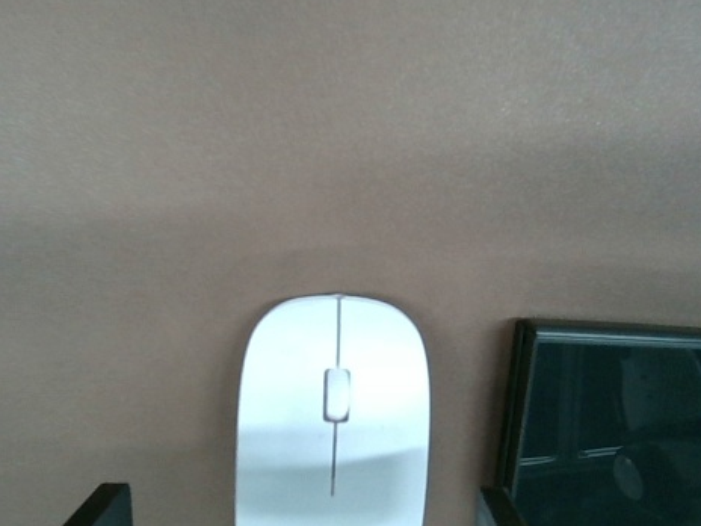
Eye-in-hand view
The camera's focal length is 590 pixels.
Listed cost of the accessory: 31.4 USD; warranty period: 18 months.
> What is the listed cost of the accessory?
The listed cost of the accessory is 31.4 USD.
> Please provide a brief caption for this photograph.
Desktop items on a plain brown surface
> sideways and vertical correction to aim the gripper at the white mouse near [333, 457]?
Translate 8 millimetres right and 16 millimetres up.
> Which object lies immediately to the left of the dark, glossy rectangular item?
The computer mouse
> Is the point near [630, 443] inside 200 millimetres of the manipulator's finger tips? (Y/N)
Y
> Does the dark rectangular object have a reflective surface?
Yes, it does.
